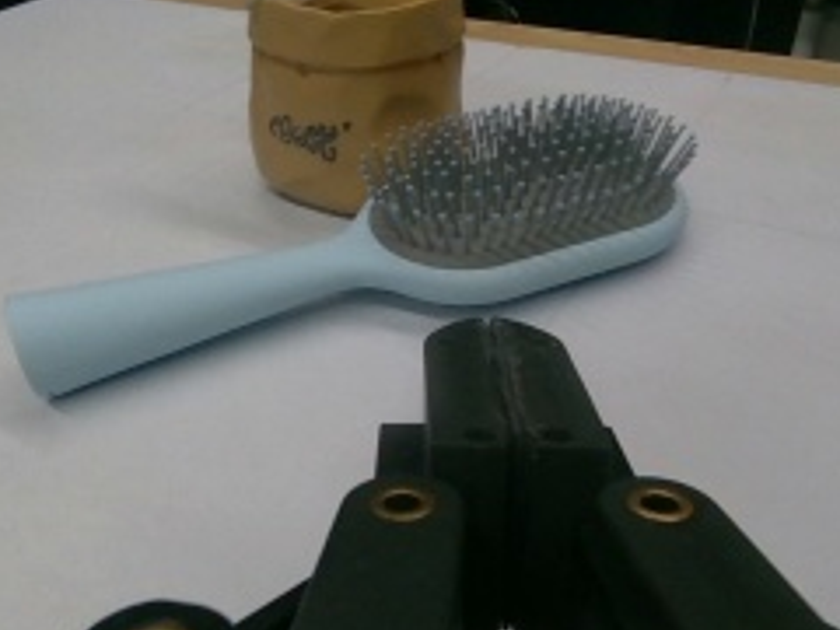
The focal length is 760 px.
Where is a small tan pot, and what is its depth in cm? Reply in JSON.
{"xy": [358, 78], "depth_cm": 25.5}
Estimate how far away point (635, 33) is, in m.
1.637
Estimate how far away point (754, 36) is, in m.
1.525
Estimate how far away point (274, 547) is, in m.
0.176
